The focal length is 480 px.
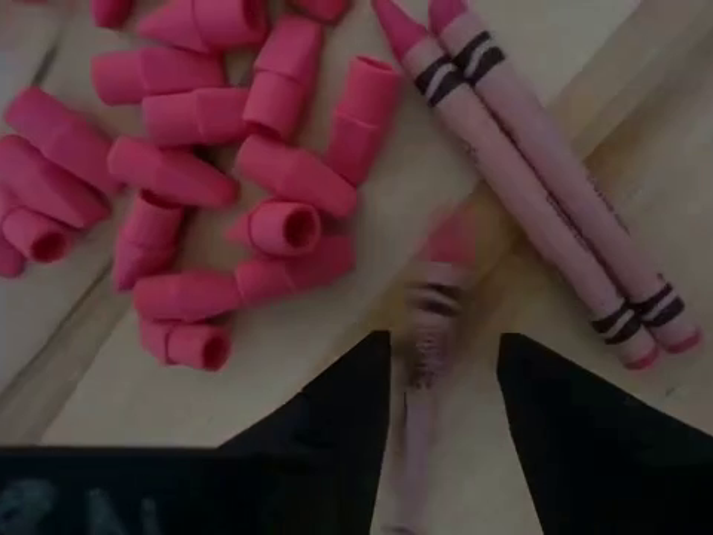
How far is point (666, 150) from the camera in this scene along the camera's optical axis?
0.289 ft

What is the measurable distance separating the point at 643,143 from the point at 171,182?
9.3 centimetres

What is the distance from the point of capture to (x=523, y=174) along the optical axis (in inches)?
3.55

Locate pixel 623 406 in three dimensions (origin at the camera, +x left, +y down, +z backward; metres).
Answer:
(-0.039, 0.020, -0.066)

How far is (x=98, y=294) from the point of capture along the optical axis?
12.1 cm

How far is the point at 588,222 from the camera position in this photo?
89 mm

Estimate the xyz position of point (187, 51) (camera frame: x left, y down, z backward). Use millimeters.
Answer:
(32, -41, -96)

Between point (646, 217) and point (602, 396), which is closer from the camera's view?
point (602, 396)

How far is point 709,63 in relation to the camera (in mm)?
83

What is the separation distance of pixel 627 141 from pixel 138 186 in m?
0.098

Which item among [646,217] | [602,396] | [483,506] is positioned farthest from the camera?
[483,506]

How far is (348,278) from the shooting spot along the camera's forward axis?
10.7 centimetres

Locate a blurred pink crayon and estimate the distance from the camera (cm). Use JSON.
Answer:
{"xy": [431, 321], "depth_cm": 10.3}

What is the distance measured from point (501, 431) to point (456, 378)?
1.7 centimetres

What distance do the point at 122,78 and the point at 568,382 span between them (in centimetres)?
9.8

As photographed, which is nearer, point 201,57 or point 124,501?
point 124,501

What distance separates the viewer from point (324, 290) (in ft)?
0.356

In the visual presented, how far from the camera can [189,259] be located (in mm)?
112
